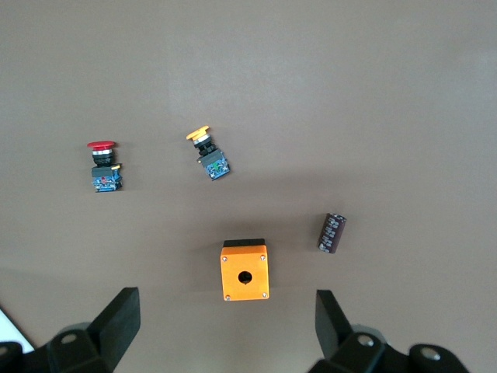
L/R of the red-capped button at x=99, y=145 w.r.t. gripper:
left
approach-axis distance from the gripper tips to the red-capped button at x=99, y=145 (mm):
308
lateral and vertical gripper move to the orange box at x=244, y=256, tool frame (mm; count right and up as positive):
(4, -80)
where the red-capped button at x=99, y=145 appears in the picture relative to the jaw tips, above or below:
above
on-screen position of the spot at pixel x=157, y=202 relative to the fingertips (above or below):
above
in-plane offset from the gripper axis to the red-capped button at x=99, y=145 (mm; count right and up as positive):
(-218, 89)
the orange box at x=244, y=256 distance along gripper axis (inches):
11
